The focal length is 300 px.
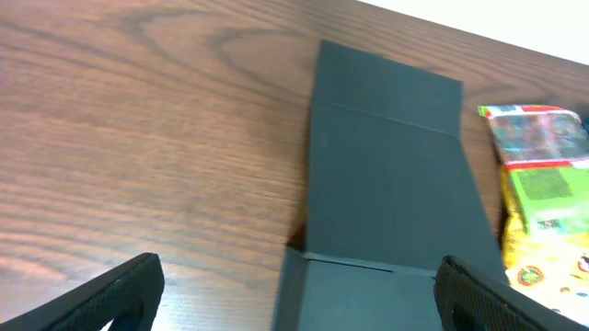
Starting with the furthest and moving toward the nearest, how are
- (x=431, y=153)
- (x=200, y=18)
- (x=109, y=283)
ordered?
1. (x=431, y=153)
2. (x=200, y=18)
3. (x=109, y=283)

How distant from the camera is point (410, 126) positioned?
366 mm

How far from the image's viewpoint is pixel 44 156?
272 millimetres

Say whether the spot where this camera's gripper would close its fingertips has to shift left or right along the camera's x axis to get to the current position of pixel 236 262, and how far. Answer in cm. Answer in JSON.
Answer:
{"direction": "left", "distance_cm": 5.9}

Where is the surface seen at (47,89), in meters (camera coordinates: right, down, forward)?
(-0.237, -0.073, 0.281)

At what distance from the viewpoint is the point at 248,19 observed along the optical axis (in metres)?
0.339

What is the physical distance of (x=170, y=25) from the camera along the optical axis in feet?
1.041

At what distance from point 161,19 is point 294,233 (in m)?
0.268

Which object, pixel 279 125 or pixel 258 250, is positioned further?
pixel 279 125

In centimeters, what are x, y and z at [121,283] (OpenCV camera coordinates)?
(-4.5, 3.0, 7.6)

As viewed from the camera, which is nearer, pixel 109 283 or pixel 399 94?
pixel 109 283

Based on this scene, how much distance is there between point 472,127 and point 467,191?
4.35 inches

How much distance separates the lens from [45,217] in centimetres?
26.6

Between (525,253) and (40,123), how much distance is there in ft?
1.710

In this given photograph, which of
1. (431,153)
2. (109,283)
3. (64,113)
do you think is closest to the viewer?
(109,283)

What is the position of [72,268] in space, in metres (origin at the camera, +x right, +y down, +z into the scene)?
(-0.202, 0.092, 0.265)

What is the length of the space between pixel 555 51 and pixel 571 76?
0.048 m

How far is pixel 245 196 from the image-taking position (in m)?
0.310

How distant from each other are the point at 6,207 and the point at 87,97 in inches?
4.66

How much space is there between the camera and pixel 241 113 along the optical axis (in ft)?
1.055

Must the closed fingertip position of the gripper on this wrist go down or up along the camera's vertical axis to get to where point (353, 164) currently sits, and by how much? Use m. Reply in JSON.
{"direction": "up", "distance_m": 0.036}

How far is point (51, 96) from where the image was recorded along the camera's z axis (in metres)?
0.281

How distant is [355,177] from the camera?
11.52 inches

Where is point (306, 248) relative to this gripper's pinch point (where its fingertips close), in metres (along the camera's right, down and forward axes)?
(0.009, 0.032, 0.141)

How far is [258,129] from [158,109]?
4.02 inches

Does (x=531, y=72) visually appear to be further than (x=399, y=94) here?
Yes

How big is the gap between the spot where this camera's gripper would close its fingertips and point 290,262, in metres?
0.205
